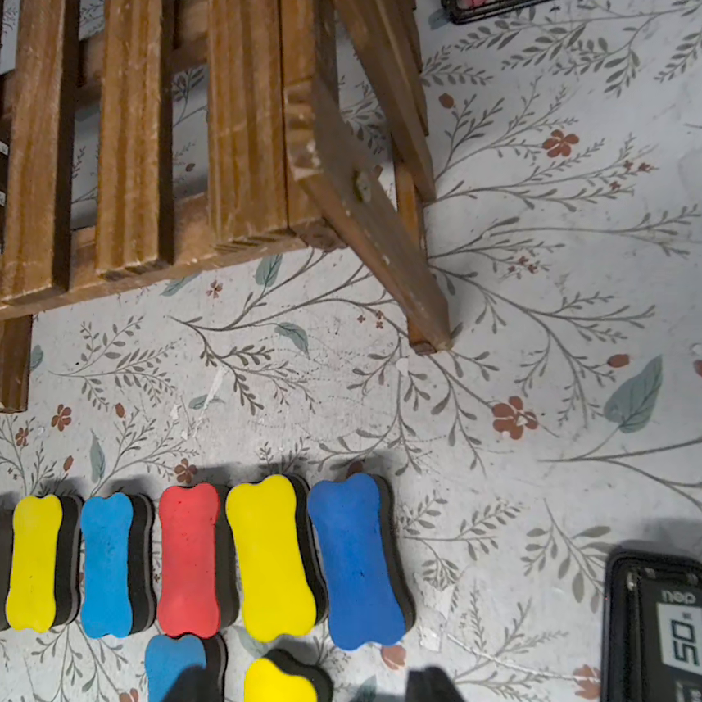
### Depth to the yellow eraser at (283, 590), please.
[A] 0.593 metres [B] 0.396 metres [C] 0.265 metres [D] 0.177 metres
[C] 0.265 metres

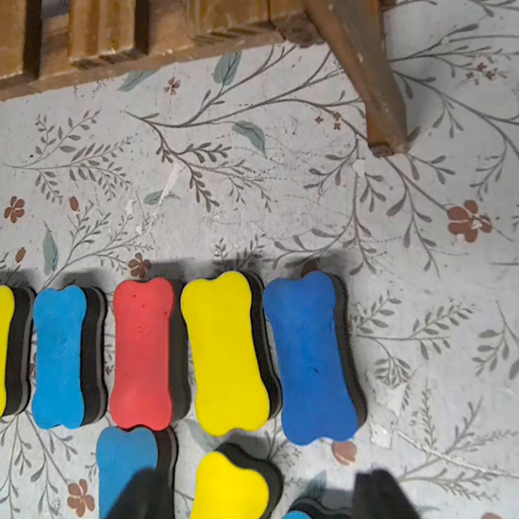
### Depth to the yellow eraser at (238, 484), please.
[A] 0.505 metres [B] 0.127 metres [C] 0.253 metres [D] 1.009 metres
[C] 0.253 metres

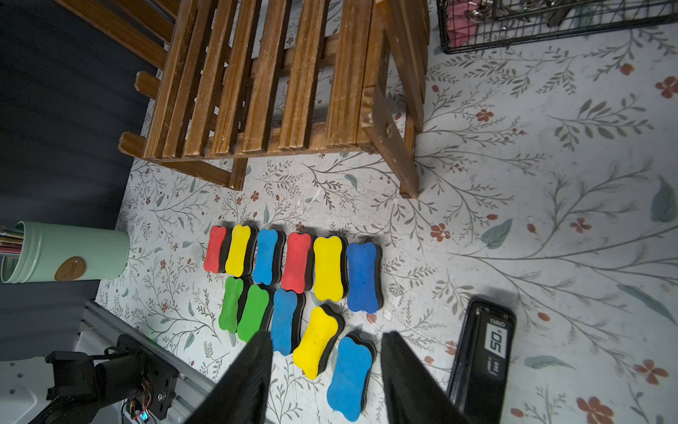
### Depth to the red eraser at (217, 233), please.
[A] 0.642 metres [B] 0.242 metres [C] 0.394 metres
[C] 0.394 metres

